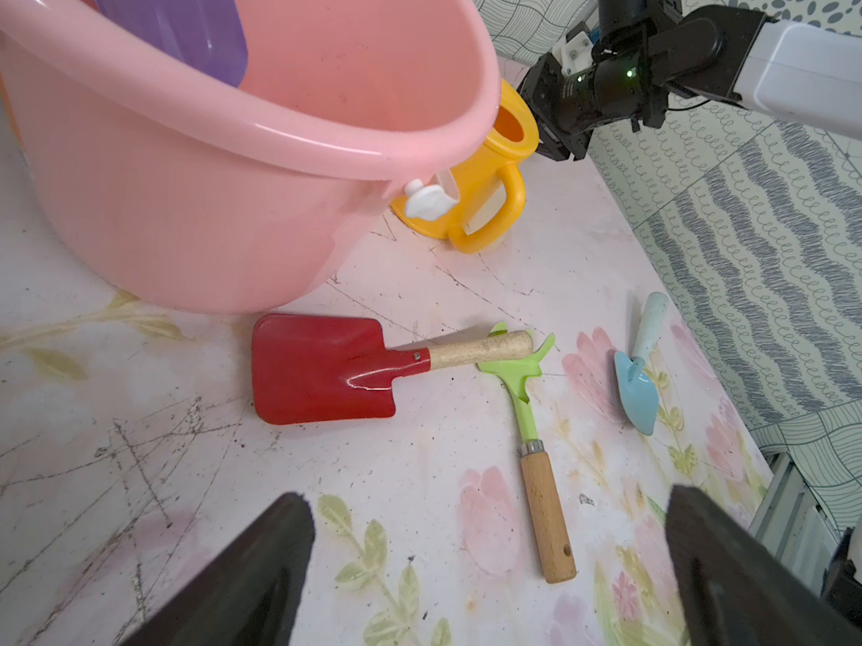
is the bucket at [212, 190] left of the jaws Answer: Yes
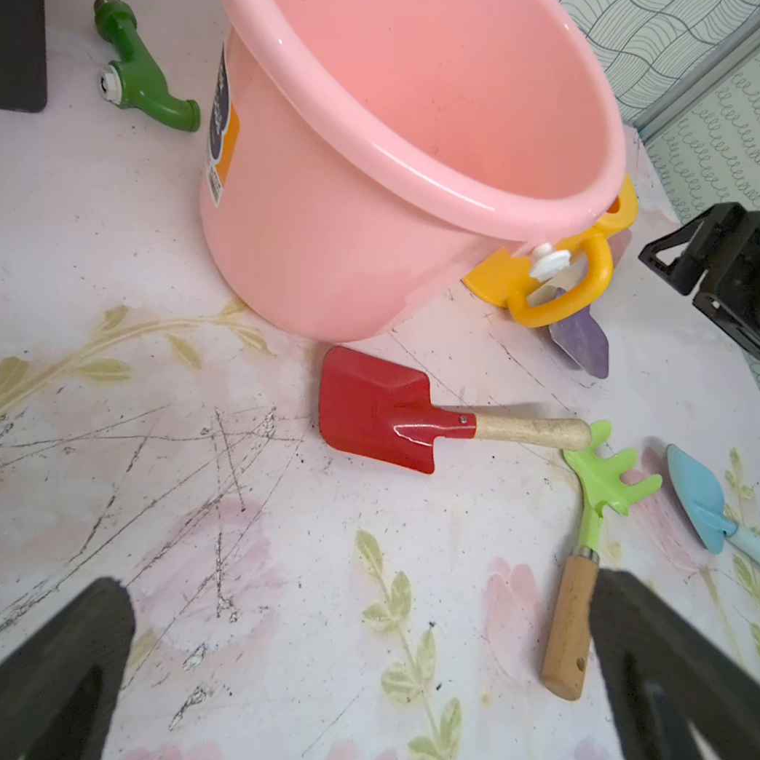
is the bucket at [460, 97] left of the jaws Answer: No
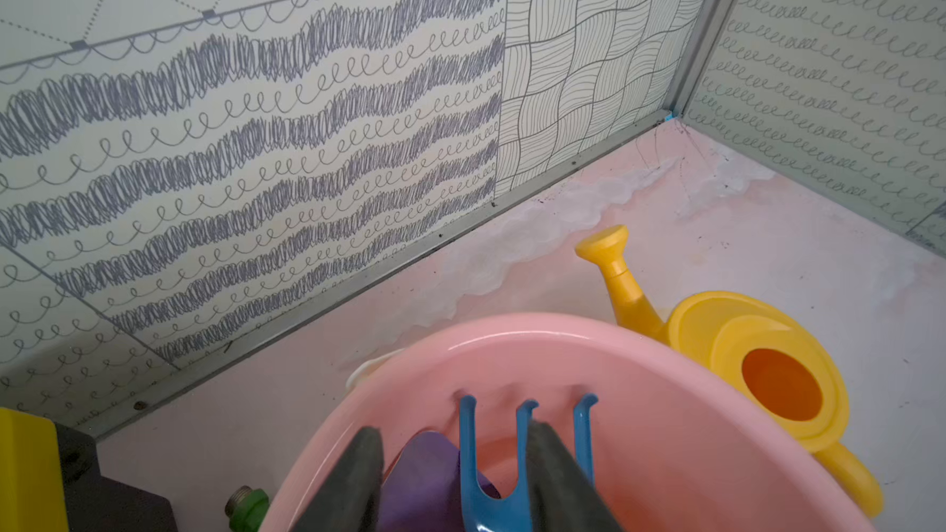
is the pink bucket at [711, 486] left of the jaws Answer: No
